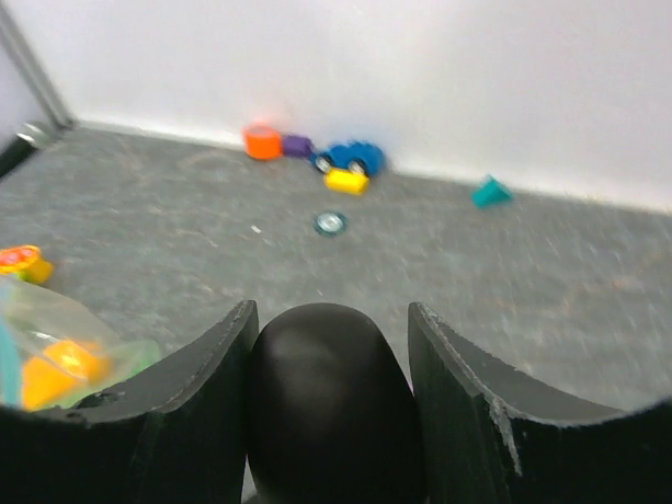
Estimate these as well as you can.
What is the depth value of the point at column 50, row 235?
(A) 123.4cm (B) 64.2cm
(B) 64.2cm

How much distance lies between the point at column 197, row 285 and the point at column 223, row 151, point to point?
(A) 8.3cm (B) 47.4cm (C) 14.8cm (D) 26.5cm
(D) 26.5cm

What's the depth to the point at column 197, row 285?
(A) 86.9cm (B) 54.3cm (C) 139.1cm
(B) 54.3cm

